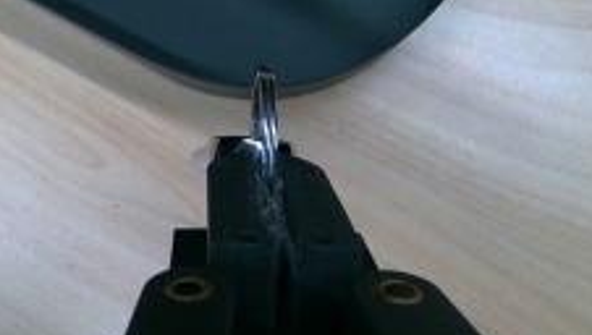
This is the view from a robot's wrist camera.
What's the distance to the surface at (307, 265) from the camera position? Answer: 7.9cm
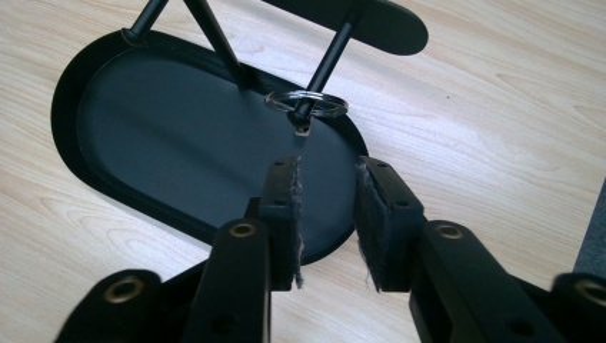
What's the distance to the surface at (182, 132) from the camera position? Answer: 29.9cm
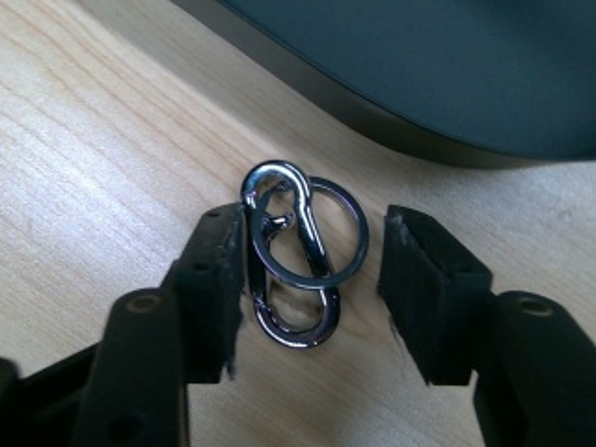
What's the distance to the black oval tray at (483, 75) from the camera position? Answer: 10.7cm
